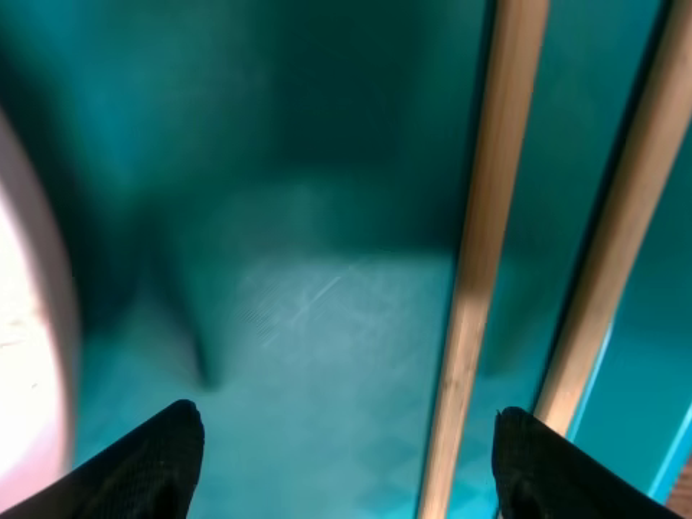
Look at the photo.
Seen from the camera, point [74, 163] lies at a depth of 7.7 cm.
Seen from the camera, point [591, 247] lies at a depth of 9.0 cm.
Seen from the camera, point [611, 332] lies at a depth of 9.8 cm.
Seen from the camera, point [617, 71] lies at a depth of 7.5 cm.
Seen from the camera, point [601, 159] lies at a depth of 8.2 cm.
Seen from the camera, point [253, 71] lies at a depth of 7.2 cm.
